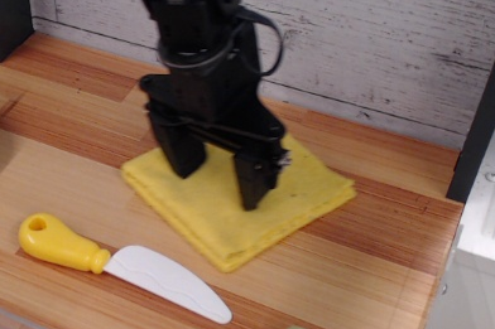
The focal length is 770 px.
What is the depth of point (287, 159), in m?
0.429
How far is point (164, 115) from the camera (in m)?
0.462
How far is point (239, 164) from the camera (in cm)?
43.2
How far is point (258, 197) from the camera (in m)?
0.450
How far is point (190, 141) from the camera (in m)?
0.486
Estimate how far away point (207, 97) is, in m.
0.415
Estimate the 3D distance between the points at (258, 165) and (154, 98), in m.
0.083
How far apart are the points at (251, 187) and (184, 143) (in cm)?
6.3
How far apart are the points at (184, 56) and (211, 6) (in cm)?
2.9
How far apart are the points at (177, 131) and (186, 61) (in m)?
0.082
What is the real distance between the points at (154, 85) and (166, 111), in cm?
1.7
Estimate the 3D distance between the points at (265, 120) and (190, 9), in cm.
7.8
